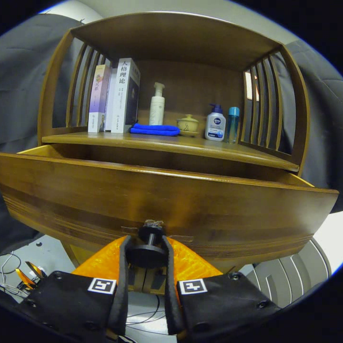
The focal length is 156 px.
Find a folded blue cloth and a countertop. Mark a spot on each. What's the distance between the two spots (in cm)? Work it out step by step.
Folded blue cloth: at (155, 129), depth ~ 38.9 cm
Countertop: at (170, 145), depth ~ 23.0 cm
Difference in the image plane ~ 9.0 cm
Depth difference = 38.9 - 23.0 = 15.9 cm
Distance = sqrt(difference in the image plane**2 + depth difference**2) = sqrt(9.0**2 + 15.9**2) = 18.3 cm
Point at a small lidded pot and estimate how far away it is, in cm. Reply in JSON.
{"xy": [188, 124], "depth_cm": 43.1}
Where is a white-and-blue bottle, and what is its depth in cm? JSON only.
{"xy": [216, 124], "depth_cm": 42.0}
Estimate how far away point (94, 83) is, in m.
0.319
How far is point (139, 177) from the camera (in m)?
0.131
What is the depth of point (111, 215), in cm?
15.3
